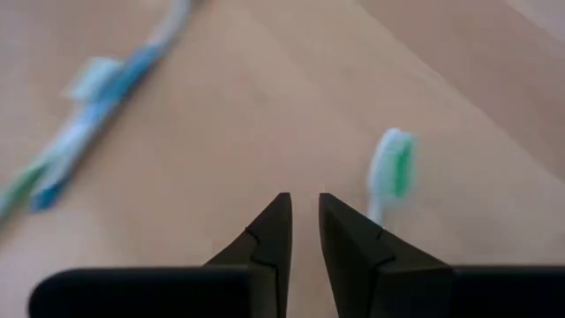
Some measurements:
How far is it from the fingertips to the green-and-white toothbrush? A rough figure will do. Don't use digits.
Five centimetres.

